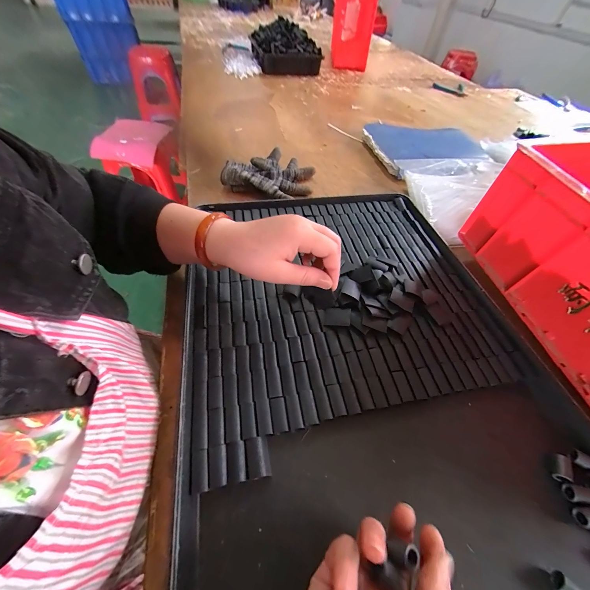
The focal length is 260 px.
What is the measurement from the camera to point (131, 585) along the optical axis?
271mm

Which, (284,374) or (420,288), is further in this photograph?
(420,288)

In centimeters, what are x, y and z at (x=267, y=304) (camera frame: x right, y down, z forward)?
(-3.5, 1.3, 33.4)

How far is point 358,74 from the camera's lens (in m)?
1.11

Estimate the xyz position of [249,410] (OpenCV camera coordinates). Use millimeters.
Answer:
(-45, 114, 256)

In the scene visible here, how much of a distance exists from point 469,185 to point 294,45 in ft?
3.18

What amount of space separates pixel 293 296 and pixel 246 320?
2.63 inches

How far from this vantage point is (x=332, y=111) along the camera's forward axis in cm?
84.1

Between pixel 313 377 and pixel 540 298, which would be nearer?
pixel 313 377

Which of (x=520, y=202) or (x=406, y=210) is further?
(x=406, y=210)

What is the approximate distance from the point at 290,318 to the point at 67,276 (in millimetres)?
214

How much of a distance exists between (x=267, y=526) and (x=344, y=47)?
1512 mm

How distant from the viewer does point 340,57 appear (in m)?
1.15

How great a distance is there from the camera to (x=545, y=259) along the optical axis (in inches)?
12.30

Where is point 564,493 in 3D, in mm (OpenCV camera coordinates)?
(247, 182, 238)

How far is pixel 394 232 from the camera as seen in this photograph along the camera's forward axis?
439 mm

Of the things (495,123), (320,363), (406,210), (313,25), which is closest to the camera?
(320,363)

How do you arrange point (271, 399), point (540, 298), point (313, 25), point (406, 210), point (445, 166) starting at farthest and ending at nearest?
point (313, 25) → point (445, 166) → point (406, 210) → point (540, 298) → point (271, 399)

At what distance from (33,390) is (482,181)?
672 millimetres

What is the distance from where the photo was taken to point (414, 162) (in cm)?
58.4

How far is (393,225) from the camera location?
1.486ft

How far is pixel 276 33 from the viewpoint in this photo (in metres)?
0.99

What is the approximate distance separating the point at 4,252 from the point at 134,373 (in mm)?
126
